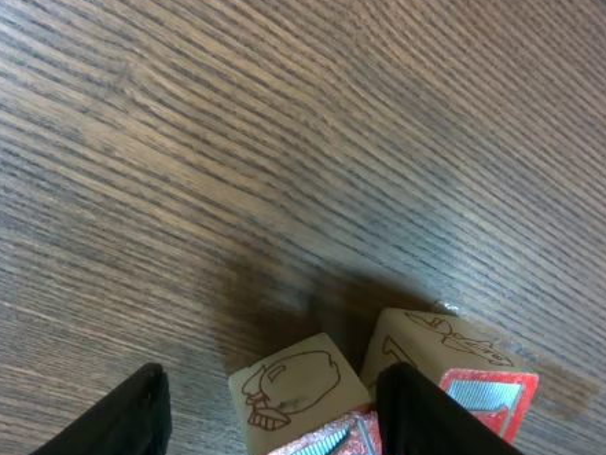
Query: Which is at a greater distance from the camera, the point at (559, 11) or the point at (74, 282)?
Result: It would be the point at (559, 11).
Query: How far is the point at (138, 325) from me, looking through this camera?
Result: About 108 millimetres from the camera.
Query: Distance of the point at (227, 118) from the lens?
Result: It's roughly 101 millimetres from the lens.
